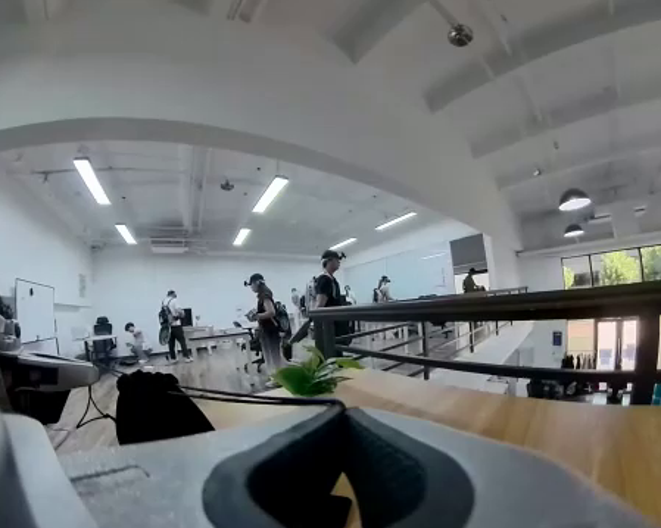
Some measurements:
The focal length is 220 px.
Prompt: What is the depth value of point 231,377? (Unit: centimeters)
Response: 313

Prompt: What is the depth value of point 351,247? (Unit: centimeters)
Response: 603

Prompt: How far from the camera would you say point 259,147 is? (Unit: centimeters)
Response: 154

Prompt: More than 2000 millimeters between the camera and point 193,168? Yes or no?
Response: yes

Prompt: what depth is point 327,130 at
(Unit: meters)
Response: 1.75

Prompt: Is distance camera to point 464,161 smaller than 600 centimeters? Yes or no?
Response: yes

